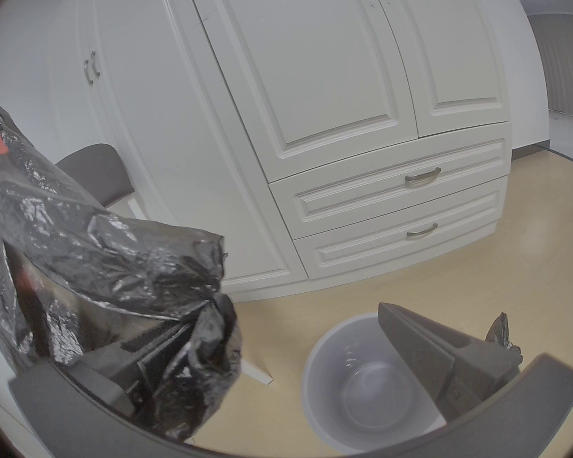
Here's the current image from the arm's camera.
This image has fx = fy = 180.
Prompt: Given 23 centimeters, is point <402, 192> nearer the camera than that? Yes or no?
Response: no

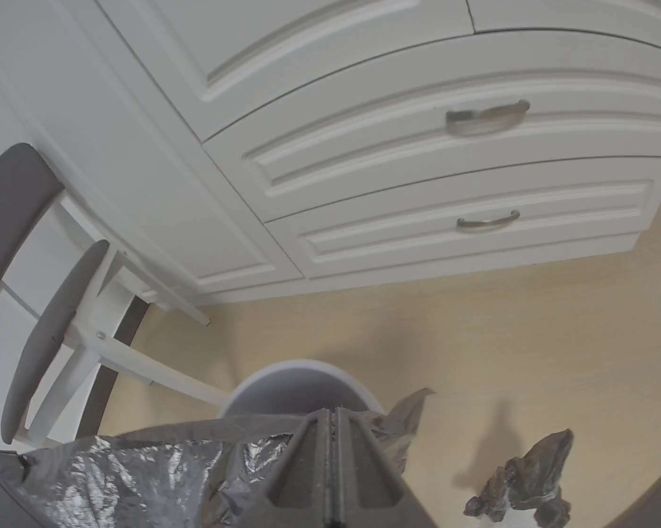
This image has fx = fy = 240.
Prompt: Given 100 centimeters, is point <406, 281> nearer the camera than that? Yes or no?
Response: yes

